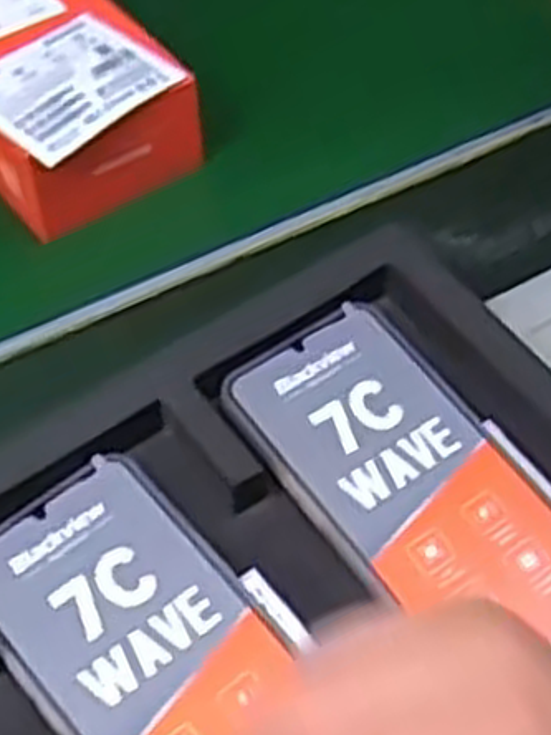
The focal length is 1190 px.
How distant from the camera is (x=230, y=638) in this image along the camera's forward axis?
43.2 centimetres

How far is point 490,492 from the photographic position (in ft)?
1.526

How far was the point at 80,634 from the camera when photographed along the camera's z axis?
432 mm

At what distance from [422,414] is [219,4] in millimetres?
407

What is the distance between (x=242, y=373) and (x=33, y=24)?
0.757ft

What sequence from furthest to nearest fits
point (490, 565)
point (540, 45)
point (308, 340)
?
point (540, 45)
point (308, 340)
point (490, 565)

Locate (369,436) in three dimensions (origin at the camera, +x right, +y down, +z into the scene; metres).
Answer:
(0.038, 0.027, 0.479)

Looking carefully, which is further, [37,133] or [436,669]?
[37,133]

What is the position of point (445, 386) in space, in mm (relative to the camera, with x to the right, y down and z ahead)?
(71, 8, 491)

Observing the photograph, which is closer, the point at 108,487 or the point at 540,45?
the point at 108,487

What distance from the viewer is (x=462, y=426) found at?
482 millimetres

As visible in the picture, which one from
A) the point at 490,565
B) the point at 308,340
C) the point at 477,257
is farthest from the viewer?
the point at 477,257

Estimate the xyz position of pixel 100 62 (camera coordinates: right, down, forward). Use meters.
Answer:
(-0.083, -0.146, 0.574)

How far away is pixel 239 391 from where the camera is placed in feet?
1.591

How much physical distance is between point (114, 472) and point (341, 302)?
0.121m

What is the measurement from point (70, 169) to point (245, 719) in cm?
27.1

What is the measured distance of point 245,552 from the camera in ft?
1.519

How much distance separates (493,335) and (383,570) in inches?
4.48

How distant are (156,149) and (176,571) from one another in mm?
226

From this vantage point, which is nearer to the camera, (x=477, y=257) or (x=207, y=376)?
(x=207, y=376)

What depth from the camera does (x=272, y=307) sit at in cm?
50.9

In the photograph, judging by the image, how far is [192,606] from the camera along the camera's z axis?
438 millimetres

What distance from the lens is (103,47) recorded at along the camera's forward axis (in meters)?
0.583
